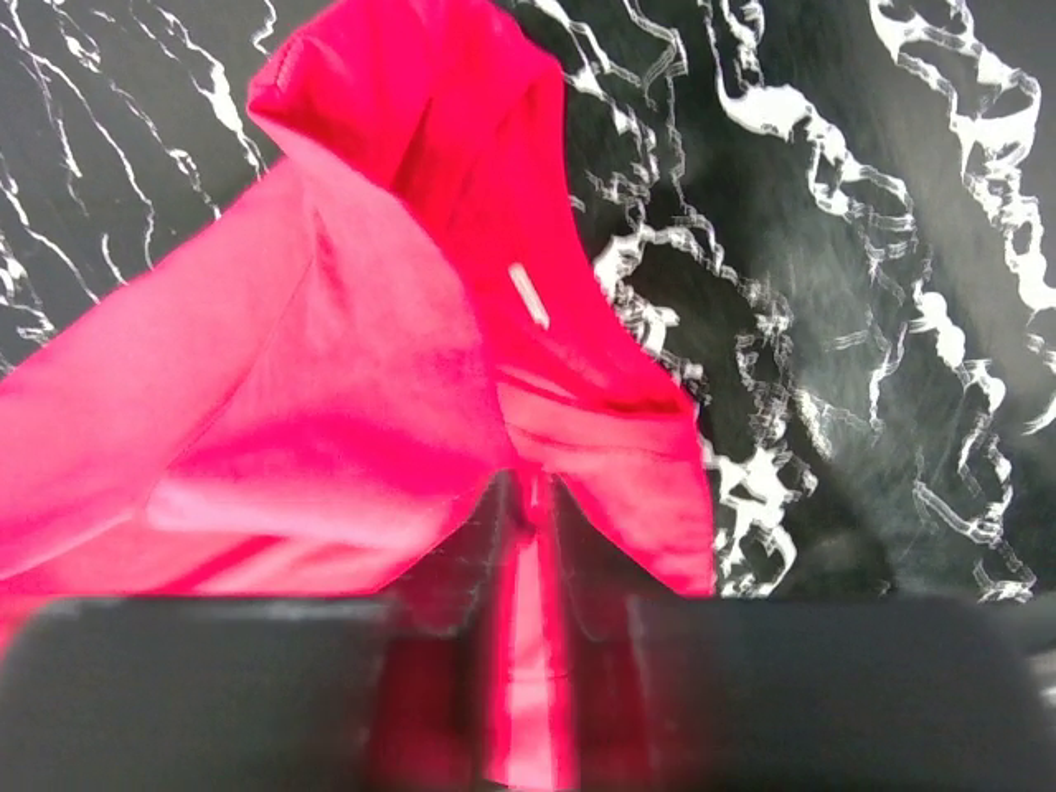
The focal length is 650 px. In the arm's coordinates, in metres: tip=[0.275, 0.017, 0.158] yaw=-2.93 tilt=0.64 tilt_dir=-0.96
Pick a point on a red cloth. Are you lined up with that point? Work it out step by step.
Red cloth: pixel (162, 438)
Spot straight below the gripper: (626, 352)
Gap right in the picture ≈ -0.234 m
Gap up in the picture ≈ -0.049 m
Picture right, in the arm's axes = (cos(yaw), sin(yaw)) = (cos(-2.93), sin(-2.93)) = (-0.978, -0.210)
Picture up, in the arm's axes = (-sin(yaw), cos(yaw)) = (0.210, -0.978)
Move = gap right × picture right + gap up × picture up = -0.234 × (-0.978, -0.210) + (-0.049) × (0.210, -0.978) = (0.219, 0.097) m
Goal = tip + move = (0.275, 0.017) + (0.219, 0.097) = (0.494, 0.114) m
Length of the move = √(0.219² + 0.097²) = 0.240 m
Lined up (within 0.02 m)? 0.240 ≥ 0.02, so no
